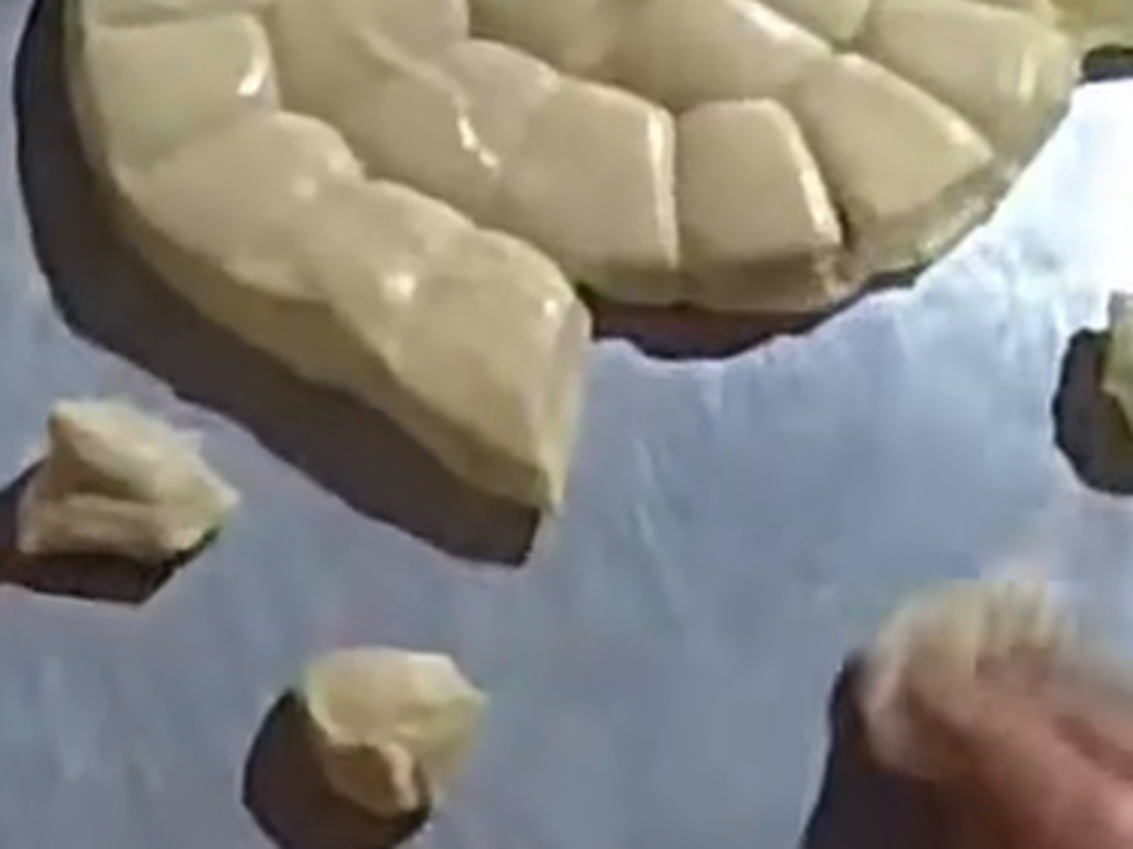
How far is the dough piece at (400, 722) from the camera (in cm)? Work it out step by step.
Endpoints: (297, 703), (485, 703)
True span ≈ 4.4 cm
Apparent span = 485 − 297 = 188 px
Focal length ≈ 2410 px
Distance from the camera = focal length × true span / apparent span = 2410 × 4.4 / 188 = 56.4 cm
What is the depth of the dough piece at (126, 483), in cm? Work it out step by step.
Endpoints: (20, 495), (238, 495)
True span ≈ 5.4 cm
Apparent span = 238 − 20 = 218 px
Distance from the camera = focal length × true span / apparent span = 2410 × 5.4 / 218 = 59.7 cm
